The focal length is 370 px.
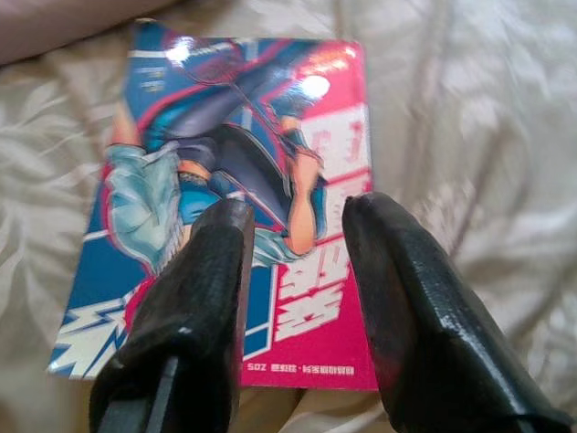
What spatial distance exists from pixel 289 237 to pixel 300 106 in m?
0.082

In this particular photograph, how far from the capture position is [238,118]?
212 mm

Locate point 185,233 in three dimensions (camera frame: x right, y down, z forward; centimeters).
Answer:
(-5.2, 0.9, 18.4)

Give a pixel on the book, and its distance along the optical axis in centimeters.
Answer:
(225, 153), 20.2 centimeters

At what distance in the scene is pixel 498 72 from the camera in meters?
0.229

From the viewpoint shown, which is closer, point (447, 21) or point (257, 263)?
point (257, 263)

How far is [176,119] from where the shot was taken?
21.0 centimetres

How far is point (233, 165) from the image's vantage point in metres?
0.199

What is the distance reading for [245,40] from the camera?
0.237 m

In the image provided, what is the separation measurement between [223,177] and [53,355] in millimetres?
111

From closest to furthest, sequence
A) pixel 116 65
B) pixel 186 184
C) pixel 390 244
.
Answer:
pixel 390 244 → pixel 186 184 → pixel 116 65

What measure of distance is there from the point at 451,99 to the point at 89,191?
221 millimetres

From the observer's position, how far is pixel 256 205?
0.191 metres

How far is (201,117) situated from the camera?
21.2 cm

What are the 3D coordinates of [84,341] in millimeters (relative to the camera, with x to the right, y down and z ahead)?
(-91, 55, 161)

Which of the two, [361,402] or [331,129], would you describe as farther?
[331,129]

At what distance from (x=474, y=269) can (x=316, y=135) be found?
0.108 meters

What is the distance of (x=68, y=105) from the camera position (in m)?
0.231
